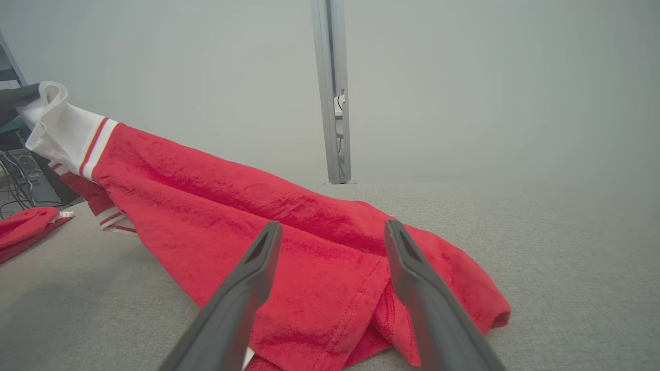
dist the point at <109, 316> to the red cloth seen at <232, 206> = 15.5 centimetres
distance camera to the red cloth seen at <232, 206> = 24.8 centimetres
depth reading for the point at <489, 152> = 69.0 centimetres
